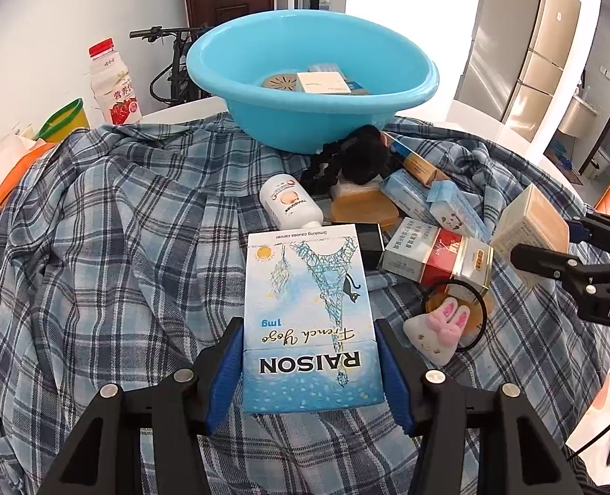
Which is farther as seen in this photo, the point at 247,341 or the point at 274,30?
the point at 274,30

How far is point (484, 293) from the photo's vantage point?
0.545ft

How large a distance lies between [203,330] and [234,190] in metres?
0.153

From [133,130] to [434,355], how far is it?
1.329 ft

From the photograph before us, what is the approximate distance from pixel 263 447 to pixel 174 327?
0.104 metres

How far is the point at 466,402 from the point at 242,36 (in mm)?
458

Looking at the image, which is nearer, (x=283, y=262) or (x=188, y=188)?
(x=283, y=262)

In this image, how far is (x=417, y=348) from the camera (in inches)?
7.07

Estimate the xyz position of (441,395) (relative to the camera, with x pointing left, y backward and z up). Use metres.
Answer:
(-0.041, -0.064, -0.044)

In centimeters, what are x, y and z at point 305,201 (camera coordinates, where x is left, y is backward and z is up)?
(0.0, -22.1, 3.8)

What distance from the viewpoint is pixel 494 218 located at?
9.49 inches

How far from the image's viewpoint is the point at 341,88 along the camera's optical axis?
29.5 cm

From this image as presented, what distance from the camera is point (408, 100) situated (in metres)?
0.207

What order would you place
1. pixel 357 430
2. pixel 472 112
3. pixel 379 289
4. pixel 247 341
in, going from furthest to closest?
pixel 472 112 > pixel 379 289 > pixel 357 430 > pixel 247 341

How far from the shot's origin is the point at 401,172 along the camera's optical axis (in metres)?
0.252

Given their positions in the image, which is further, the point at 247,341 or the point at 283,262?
the point at 283,262

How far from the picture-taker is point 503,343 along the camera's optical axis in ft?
0.600

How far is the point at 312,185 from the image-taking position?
267mm

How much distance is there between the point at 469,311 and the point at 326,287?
0.145m

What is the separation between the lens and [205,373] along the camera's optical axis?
3.07 inches

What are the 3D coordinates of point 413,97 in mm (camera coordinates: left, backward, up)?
(-101, -210, 142)

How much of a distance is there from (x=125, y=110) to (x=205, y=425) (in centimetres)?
44.5

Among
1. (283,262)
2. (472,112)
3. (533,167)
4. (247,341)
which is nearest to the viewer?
(247,341)
